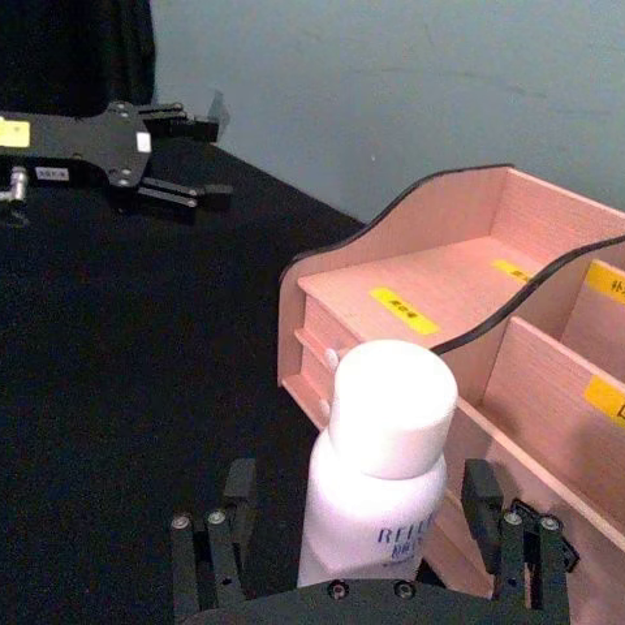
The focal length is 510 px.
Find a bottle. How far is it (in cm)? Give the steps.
Position in the image: (379, 468)
Opposite edges: (310, 458), (446, 476)
Span in pixels = √((446 - 310)² + (476 - 458)²) = 137 px
Real span ≈ 4.2 cm
Distance from the camera = focal length × real span / span in pixels = 510 × 4.2 / 137 = 15.6 cm
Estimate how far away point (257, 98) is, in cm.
70.4
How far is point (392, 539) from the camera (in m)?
0.15
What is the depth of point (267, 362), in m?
0.38
